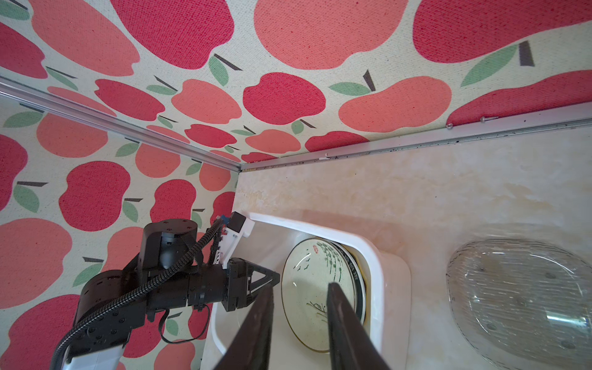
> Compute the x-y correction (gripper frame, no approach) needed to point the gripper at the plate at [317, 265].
4.0 cm right, 24.2 cm down.
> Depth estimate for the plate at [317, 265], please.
41.7 cm.
